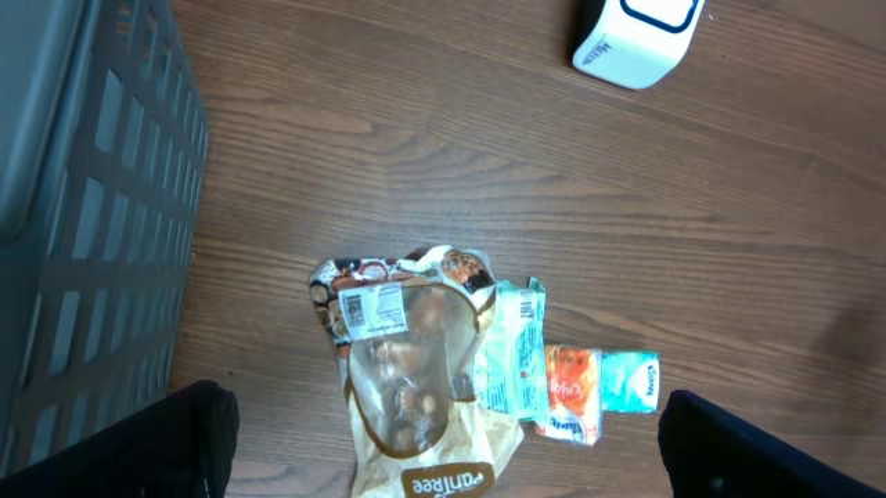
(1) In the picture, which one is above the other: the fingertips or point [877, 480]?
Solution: The fingertips.
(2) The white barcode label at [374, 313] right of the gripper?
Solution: Nope.
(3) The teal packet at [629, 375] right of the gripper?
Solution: Yep.
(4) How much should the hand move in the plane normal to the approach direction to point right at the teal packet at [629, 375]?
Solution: 0.165 m to the right, then 0.204 m down.
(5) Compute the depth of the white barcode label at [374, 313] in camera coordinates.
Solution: Roughly 0.337 m.
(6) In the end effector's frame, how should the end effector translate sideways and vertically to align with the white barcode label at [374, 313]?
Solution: 0.052 m to the left, then 0.119 m down.
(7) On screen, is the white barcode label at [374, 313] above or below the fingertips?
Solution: Above.
